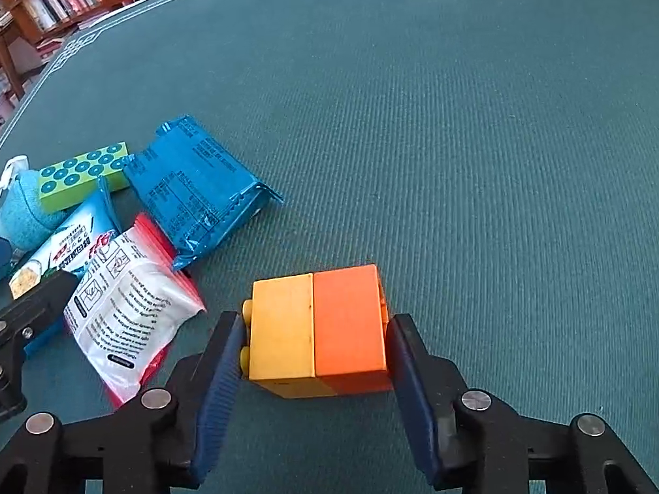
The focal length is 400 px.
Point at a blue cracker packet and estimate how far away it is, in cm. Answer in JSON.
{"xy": [191, 185], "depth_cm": 17.1}
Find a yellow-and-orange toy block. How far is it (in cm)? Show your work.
Position in the image: (318, 327)
Endpoints: (249, 339), (384, 327)
Span in the image = √((384 - 249)² + (339 - 327)²) = 136 px
Physical span ≈ 3.8 cm
Distance from the camera = focal length × physical span / span in the image = 400 × 3.8 / 136 = 11.2 cm
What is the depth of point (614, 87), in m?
0.154
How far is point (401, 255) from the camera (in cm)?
14.7
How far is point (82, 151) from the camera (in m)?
0.270
